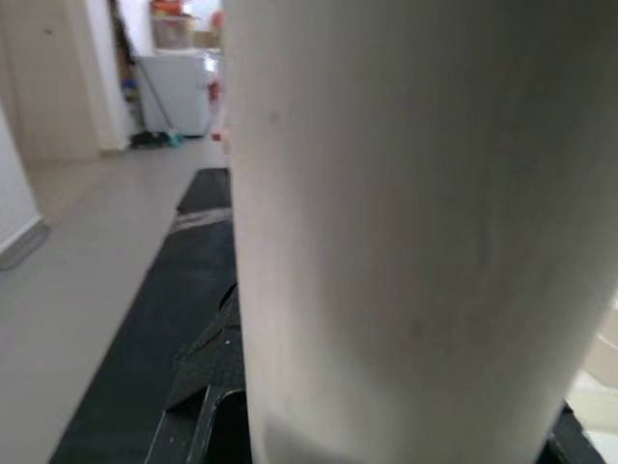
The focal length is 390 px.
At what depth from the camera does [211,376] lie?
0.204ft

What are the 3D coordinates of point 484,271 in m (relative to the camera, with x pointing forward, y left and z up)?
(0.048, -0.021, -0.005)

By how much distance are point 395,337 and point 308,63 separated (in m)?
0.036

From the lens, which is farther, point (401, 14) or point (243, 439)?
point (243, 439)

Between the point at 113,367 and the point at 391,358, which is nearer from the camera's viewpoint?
the point at 391,358

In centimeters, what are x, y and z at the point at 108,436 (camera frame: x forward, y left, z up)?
(24.2, 12.8, -13.1)

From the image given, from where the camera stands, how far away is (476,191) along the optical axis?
1.74 inches

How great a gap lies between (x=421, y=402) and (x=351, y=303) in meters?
0.019

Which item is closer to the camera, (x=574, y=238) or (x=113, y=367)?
(x=574, y=238)

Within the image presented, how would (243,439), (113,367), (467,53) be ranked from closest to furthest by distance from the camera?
1. (467,53)
2. (243,439)
3. (113,367)

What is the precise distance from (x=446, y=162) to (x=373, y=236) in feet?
0.039

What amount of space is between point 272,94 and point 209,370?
0.045 m

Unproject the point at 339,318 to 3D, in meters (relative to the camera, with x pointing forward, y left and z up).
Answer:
(0.053, -0.004, -0.012)

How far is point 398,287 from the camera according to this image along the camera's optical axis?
49 mm

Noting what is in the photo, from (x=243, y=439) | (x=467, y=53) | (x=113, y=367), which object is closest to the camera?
(x=467, y=53)

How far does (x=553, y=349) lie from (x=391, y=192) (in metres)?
0.034

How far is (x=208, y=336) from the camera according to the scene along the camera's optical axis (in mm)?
71

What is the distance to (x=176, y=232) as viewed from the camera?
18.69 inches

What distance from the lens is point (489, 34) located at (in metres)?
0.039

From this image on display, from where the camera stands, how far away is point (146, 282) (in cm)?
38.4

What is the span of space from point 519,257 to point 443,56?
0.083ft

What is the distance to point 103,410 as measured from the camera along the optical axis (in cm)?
25.8

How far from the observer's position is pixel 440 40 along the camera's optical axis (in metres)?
0.040
